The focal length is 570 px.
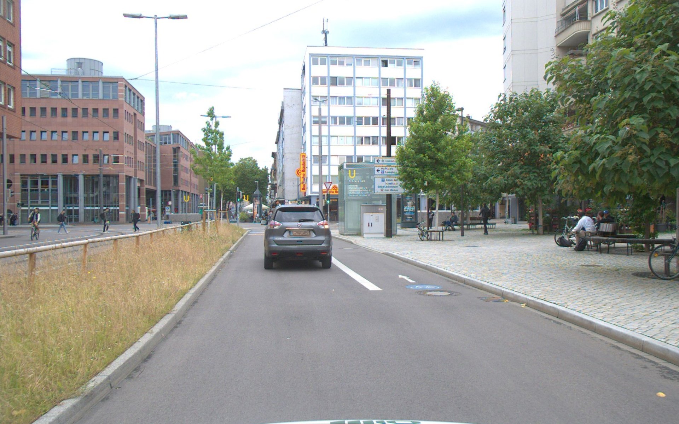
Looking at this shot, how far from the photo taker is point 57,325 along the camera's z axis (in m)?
6.60

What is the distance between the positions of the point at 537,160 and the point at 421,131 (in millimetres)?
6642

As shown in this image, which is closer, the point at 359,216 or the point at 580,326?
the point at 580,326

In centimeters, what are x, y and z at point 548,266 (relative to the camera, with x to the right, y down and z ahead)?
(536, 146, 1508)

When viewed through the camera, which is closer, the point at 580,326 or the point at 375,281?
the point at 580,326

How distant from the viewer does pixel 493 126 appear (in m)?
32.6

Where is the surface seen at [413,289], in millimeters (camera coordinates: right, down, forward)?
(1382, 1553, 11442)

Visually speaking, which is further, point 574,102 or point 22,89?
point 22,89

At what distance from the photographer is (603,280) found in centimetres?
1163

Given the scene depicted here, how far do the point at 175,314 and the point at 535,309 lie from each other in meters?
5.54

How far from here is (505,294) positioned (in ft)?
34.2

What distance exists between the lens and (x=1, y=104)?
1738 inches

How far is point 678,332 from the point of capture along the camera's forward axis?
678cm

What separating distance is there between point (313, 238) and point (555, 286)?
19.7 ft

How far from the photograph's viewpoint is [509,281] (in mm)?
11740

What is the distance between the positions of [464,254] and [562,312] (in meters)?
10.5

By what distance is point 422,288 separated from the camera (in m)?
11.7

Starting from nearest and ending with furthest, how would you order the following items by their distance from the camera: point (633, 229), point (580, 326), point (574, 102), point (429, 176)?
point (580, 326)
point (574, 102)
point (633, 229)
point (429, 176)

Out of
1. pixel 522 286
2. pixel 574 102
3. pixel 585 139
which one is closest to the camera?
pixel 522 286

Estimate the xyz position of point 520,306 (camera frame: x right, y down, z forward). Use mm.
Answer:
(2890, 1536, 9407)

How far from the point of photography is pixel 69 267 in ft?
34.8

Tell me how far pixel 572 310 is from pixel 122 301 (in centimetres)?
624

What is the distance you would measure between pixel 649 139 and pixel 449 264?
6239 mm
